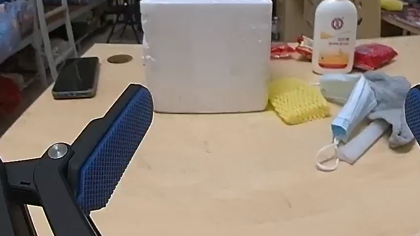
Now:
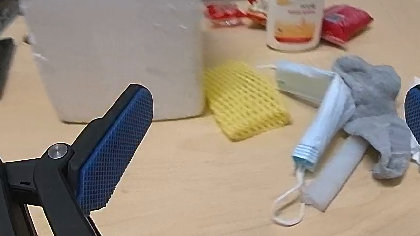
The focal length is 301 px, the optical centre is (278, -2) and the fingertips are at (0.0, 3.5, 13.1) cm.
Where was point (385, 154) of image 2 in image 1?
[396, 126]
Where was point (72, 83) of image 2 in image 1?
[171, 80]
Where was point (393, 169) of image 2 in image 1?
[402, 137]
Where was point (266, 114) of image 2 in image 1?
[313, 106]
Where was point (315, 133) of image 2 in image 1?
[347, 110]
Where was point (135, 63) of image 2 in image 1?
[223, 68]
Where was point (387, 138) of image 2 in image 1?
[399, 119]
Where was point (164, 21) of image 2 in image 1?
[247, 36]
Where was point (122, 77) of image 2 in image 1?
[211, 78]
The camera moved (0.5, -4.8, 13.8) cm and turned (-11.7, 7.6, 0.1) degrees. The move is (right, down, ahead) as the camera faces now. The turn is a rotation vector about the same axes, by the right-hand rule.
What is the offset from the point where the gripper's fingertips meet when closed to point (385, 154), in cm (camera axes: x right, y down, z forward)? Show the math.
Match in image 1: (396, 126)
Lens distortion: significant, but it mostly cancels in the depth
With the camera's turn undone = (396, 126) rotated by (11.7, -7.6, -0.1) degrees = (346, 55)
Disparity in y = 55 - 154 = -99 px
Pixels from centre = 55 - (-2) = 57 px
Depth = (focal length × move down - pixels from centre × move ahead) / disparity = (301 × (-4.8) - 57 × 13.8) / (-99) = (-1444.8 - 786.6) / (-99) = -2231.4 / (-99) = 22.5 cm
Right of the camera ≈ 9.3 cm
Down from the camera ≈ 13.6 cm
Offset = (right, down, depth) - fingertips = (9.3, 13.6, 22.5) - (0.0, 3.5, 13.1) = (9.3, 10.1, 9.4) cm
Between the fingers? no
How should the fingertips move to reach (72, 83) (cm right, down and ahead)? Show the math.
Match in image 1: (171, 80)
Lens distortion: too large to triangulate
Depth ≈ 23.1 cm
Right of the camera ≈ -19.8 cm
Down from the camera ≈ 8.2 cm
Offset = (right, down, depth) - fingertips = (-19.8, 8.2, 23.1) - (0.0, 3.5, 13.1) = (-19.8, 4.7, 10.0) cm
Between the fingers? no
